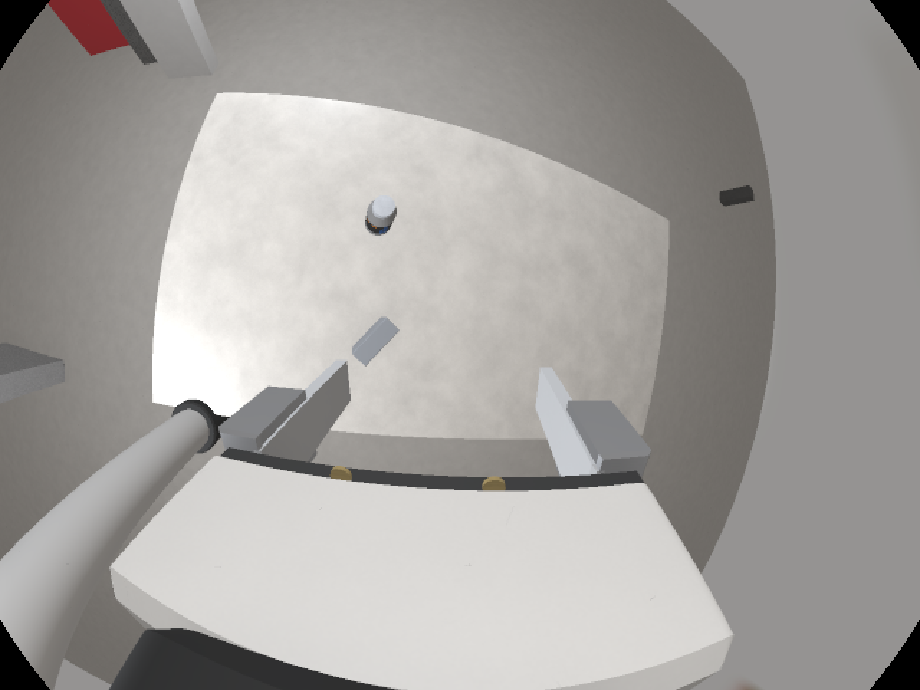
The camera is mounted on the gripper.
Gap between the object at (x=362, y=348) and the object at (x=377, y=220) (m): 0.13 meters
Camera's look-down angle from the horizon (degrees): 71°
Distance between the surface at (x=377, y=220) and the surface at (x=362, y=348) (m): 0.17 meters
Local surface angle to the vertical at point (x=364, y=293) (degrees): 90°
